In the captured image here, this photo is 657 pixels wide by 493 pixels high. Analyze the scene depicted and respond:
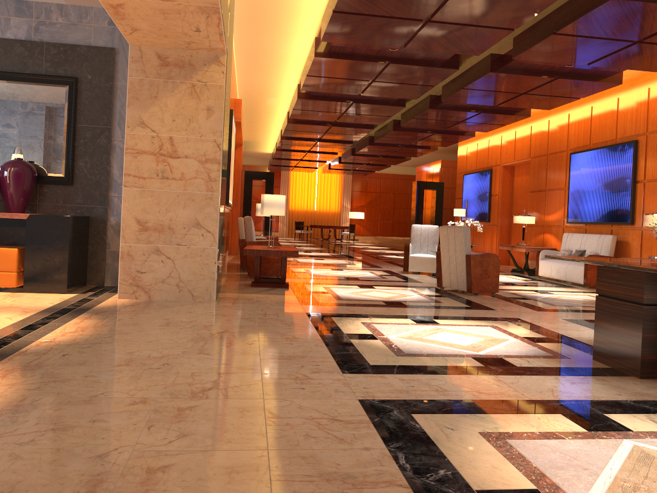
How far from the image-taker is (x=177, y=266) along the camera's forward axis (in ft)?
20.3

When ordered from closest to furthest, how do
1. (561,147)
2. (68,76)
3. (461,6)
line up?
(461,6) → (68,76) → (561,147)

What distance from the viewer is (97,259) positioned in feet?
23.2

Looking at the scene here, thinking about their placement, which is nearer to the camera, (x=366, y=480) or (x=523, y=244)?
(x=366, y=480)

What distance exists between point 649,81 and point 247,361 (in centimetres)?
895

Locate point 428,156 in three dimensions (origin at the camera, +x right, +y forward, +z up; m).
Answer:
(4.69, 26.58, 3.12)

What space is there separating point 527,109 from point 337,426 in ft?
34.2

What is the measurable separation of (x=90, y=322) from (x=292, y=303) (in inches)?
90.1

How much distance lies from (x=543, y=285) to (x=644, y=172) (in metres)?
2.51

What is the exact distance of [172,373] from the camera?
335 centimetres

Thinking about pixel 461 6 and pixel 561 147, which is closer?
pixel 461 6

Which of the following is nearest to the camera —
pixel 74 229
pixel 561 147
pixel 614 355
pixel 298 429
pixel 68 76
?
pixel 298 429

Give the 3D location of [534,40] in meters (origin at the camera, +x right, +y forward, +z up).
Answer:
(2.60, 7.18, 2.32)

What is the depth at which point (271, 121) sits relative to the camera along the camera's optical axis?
62.3 feet

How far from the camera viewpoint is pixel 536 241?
42.6 feet

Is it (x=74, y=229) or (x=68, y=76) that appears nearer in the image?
(x=74, y=229)

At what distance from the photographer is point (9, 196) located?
21.6 feet

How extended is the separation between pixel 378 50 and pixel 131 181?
393cm

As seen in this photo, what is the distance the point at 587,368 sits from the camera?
399cm

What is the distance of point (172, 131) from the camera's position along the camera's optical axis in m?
6.17

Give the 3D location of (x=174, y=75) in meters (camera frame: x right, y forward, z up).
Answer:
(-1.67, 6.17, 1.61)

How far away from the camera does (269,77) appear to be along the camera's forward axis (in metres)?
13.1

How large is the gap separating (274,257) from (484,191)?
8.90 meters
